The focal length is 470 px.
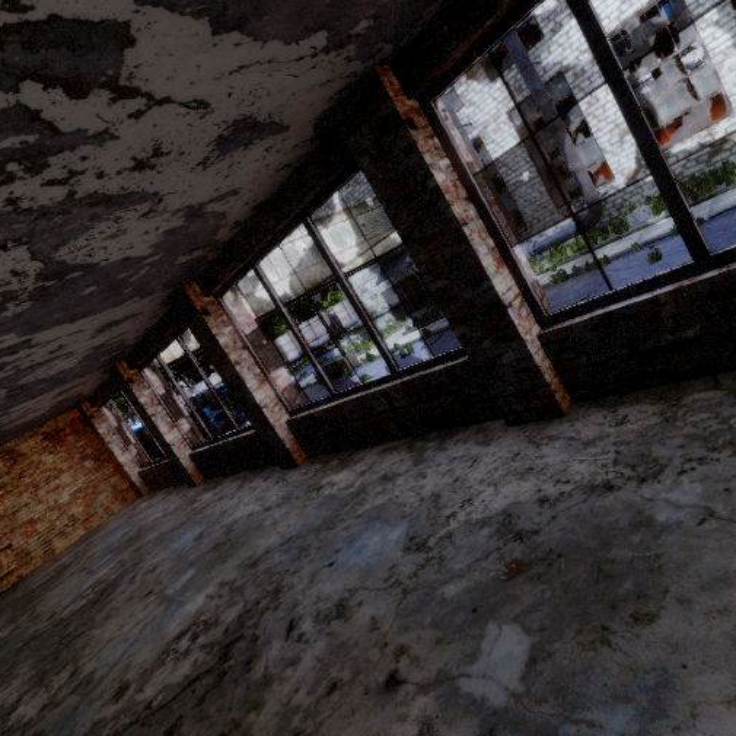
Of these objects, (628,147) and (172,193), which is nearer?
(172,193)

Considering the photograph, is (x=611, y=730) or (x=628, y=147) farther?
(x=628, y=147)

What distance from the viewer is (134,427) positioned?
24.2 m

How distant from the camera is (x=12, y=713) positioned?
192 inches

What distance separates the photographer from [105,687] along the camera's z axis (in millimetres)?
4228

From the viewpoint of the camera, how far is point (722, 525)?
6.91 ft

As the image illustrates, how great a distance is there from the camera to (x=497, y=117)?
21.4m

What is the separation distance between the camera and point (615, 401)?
12.0ft

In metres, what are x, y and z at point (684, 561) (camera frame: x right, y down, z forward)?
(1.42, 0.86, 2.06)

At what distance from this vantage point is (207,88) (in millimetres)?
2641

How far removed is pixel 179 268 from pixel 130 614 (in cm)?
406

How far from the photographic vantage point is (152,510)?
11.0 m

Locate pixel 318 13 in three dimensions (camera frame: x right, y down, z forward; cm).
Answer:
(-27, -197, 251)

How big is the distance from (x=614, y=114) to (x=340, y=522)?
69.6 ft

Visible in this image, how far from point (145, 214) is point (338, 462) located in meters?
3.82

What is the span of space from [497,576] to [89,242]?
12.6 ft

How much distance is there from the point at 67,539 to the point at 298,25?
48.6ft

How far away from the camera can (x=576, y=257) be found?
1755 cm

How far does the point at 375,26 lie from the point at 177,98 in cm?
138

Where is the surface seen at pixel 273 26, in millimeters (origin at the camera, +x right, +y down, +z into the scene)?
(-499, -1817, 2424)

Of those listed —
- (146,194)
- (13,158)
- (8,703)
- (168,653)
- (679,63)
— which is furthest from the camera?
(679,63)

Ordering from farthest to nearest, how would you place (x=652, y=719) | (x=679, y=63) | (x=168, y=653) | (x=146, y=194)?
(x=679, y=63) > (x=168, y=653) > (x=146, y=194) > (x=652, y=719)

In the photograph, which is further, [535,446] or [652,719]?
[535,446]
